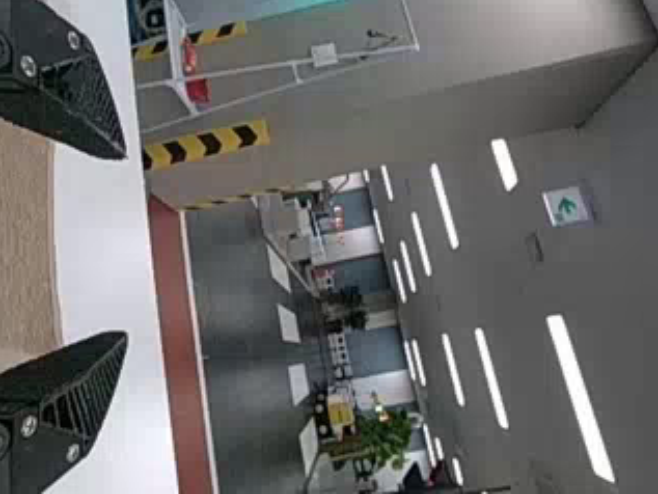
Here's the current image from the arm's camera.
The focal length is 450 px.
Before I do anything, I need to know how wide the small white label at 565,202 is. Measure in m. 0.237 m
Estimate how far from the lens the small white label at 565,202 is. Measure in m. 2.903 m
